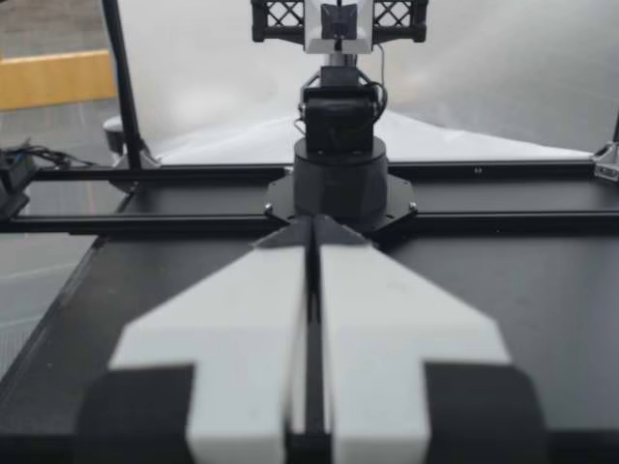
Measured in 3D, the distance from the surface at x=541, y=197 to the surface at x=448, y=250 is 8.5 inches.
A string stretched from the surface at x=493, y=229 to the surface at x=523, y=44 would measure 14.9 inches.
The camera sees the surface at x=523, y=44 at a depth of 39.4 inches.
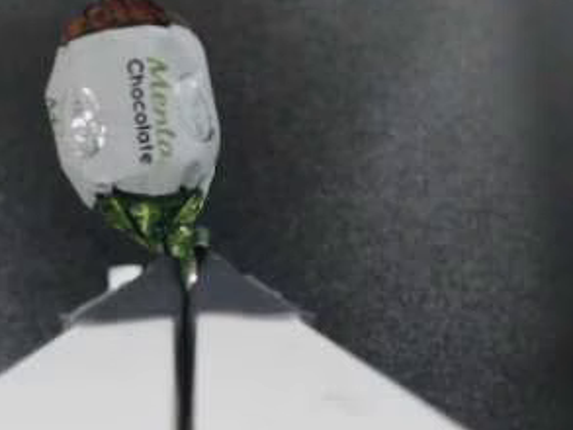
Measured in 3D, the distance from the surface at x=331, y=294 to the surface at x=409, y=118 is 2.5 inches.
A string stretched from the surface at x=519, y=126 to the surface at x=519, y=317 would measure 2.5 inches.
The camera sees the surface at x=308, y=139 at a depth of 15.3 inches.
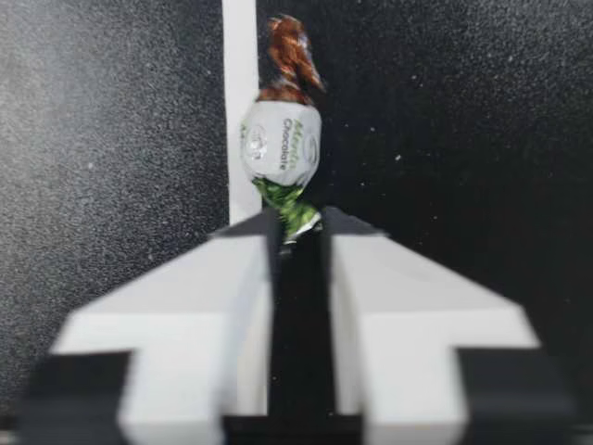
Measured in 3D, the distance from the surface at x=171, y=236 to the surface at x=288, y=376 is 2.0 inches.
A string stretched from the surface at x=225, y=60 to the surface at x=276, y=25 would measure 0.6 inches.
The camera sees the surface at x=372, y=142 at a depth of 6.2 inches.
